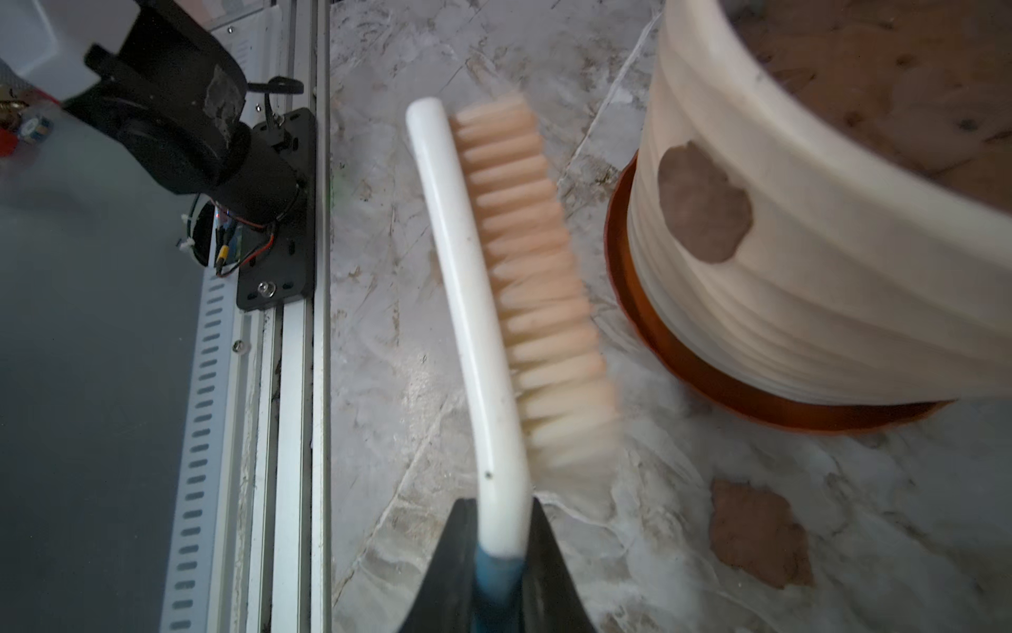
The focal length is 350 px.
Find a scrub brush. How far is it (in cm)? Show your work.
Location: (497, 231)
Edges: (461, 363), (597, 345)
Apparent size = √((597 - 461)² + (363 - 345)²) = 137 px
Physical size ≈ 2.9 cm
Distance = focal length · physical size / apparent size = 350 · 2.9 / 137 = 7.4 cm
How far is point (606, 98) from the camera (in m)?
0.306
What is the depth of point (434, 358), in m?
0.269
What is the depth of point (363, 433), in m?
0.263
